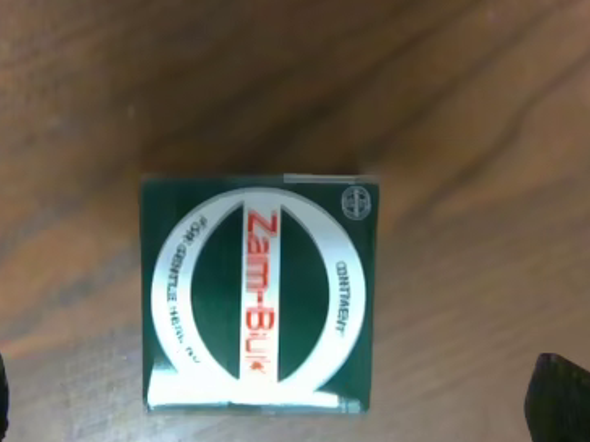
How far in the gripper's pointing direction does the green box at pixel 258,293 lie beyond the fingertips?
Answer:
1.7 in
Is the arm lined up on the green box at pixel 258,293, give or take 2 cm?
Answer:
Yep
